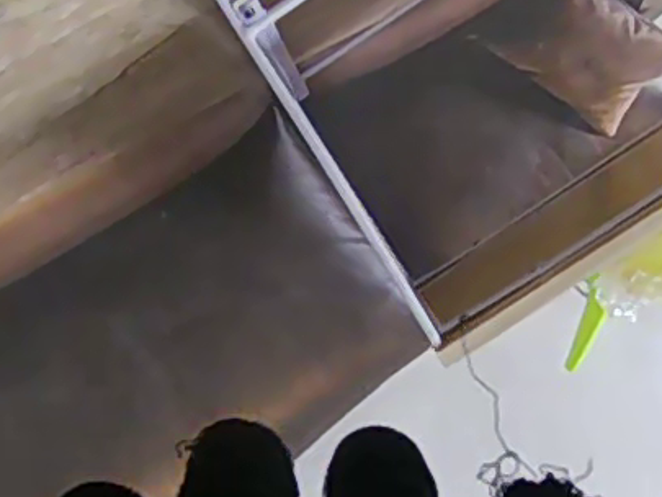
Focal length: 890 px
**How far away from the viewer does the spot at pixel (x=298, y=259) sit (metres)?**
About 0.623 metres

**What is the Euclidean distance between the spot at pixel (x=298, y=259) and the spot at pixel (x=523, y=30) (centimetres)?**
About 41.3 centimetres

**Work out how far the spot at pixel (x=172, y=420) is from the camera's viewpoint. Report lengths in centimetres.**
About 52.9 centimetres

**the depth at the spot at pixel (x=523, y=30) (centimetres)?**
About 90.1 centimetres

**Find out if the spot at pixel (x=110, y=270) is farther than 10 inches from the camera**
Yes

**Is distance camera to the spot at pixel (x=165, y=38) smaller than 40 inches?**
Yes

